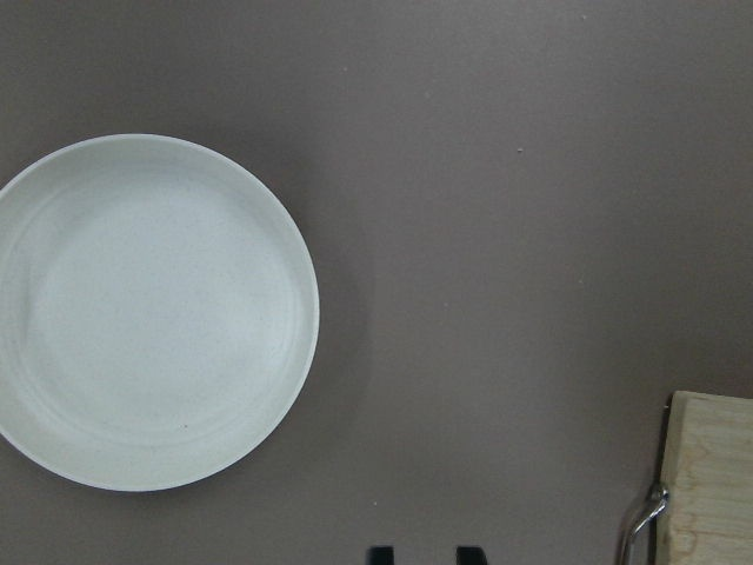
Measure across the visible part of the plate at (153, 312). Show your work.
True span ≈ 19.7 cm
Edge pixels: (160, 137), (160, 490)
Apparent span = 490 - 137 = 353 px
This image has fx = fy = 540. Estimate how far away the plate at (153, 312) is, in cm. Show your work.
Depth = focal length * true span / apparent span = 540 * 19.7 / 353 = 30.1 cm
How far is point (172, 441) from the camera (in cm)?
32.3
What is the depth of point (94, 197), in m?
0.320
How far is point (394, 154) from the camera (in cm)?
34.0
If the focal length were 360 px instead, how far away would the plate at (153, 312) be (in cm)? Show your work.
Depth = focal length * true span / apparent span = 360 * 19.7 / 353 = 20.1 cm
